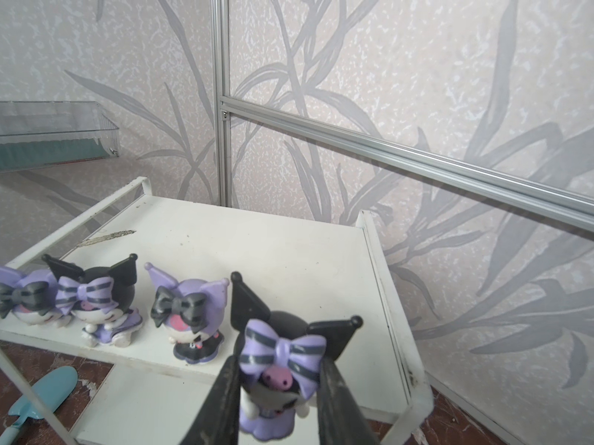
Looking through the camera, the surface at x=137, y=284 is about 7.9 in away.
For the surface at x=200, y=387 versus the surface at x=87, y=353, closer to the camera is the surface at x=87, y=353.
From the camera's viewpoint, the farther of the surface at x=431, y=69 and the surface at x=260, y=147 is the surface at x=260, y=147.
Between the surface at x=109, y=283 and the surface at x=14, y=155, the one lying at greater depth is the surface at x=14, y=155.
